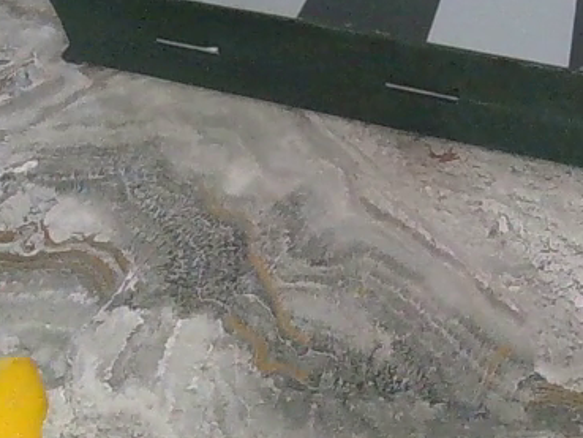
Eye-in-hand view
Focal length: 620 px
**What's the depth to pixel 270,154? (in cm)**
Estimated at 20.6 cm.

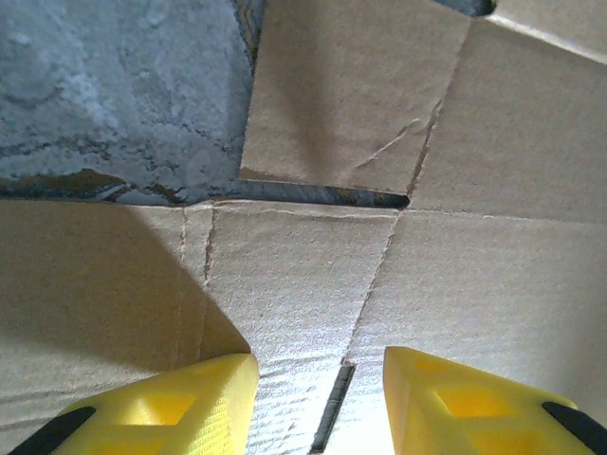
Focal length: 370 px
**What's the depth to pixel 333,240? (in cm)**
Estimated at 8.2 cm.

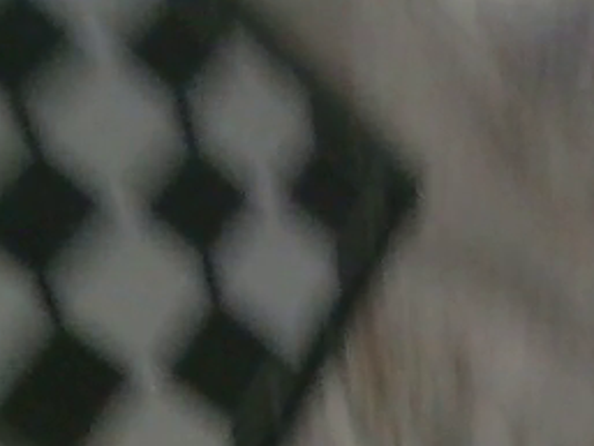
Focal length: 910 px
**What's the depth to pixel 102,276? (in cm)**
Estimated at 30.2 cm.

